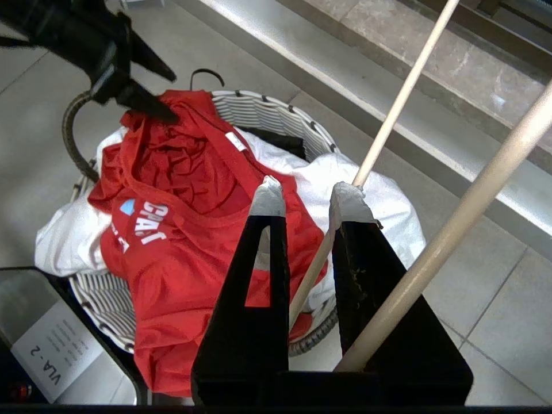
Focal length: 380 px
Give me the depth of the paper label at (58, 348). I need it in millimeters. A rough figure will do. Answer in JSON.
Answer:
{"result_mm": 512}
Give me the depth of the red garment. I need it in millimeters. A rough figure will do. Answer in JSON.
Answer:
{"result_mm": 438}
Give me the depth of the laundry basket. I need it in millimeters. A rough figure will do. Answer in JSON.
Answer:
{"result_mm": 527}
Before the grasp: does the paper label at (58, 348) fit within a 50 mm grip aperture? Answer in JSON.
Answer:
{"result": false}
